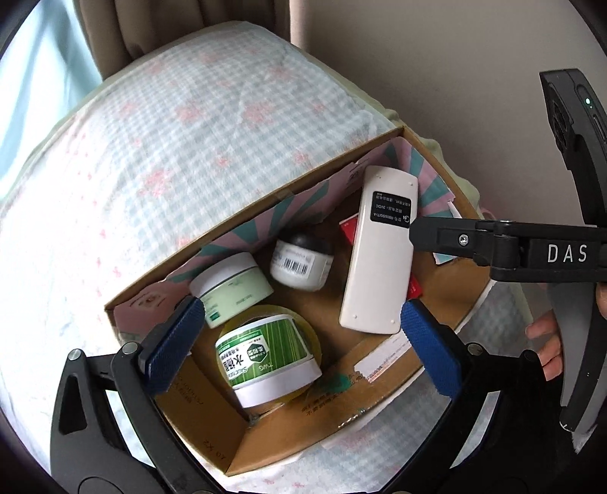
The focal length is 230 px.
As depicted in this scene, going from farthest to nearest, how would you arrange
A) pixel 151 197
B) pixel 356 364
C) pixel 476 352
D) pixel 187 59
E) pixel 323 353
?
pixel 187 59 > pixel 151 197 > pixel 323 353 > pixel 356 364 > pixel 476 352

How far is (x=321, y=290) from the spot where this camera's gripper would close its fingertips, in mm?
115

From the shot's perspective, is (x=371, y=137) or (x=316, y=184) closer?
(x=316, y=184)

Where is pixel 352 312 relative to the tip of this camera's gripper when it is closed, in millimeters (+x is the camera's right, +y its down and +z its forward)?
(41, 32, 55)

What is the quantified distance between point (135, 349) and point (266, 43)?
514 millimetres

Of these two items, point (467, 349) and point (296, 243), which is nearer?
point (467, 349)

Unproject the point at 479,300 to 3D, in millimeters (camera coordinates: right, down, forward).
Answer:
(149, 58, 152)

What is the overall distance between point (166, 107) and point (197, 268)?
0.296 metres

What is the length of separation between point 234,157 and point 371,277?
214mm

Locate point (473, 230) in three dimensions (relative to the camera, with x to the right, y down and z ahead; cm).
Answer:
(7.4, -0.1, 8.3)

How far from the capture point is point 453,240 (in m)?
0.094

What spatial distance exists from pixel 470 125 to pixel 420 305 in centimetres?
45.7

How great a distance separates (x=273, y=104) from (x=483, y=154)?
0.427 meters

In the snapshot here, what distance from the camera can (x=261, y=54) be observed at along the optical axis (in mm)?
342

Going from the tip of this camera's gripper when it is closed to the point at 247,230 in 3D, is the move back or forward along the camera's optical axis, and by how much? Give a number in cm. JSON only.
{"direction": "forward", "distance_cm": 4.6}

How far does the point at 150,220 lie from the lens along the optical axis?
0.244 meters

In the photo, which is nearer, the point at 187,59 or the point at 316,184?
the point at 316,184

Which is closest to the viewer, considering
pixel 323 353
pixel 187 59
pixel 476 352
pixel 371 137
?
pixel 476 352

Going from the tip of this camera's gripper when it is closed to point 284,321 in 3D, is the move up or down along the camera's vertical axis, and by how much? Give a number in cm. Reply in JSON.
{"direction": "down", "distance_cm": 2.9}

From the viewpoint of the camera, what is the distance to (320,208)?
223mm

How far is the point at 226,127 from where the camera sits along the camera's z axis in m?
0.289

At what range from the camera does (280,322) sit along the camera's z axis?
157mm

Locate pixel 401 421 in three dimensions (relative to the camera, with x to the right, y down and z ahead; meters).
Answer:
(0.118, 0.228, 0.195)

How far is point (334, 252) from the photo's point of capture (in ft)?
0.829

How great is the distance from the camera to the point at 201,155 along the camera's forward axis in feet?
0.895

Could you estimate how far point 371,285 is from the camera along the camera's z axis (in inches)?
7.46

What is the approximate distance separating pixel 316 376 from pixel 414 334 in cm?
8.7
